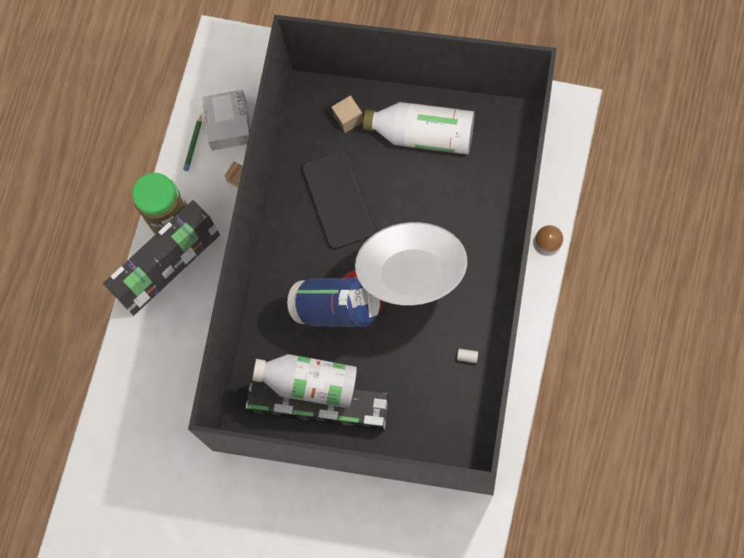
viewer distance to the pencil at (192, 144) (meters) = 2.03
range to the jar at (157, 200) (meters) = 1.89
depth of the plate at (411, 264) (meters) = 1.84
the cap at (467, 355) distance to camera (meters) = 1.89
the spot at (465, 33) vs the spot at (243, 258) nearer = spot at (243, 258)
distance from camera to the spot at (596, 193) (meters) = 2.63
depth to the spot at (426, 115) (meters) = 1.95
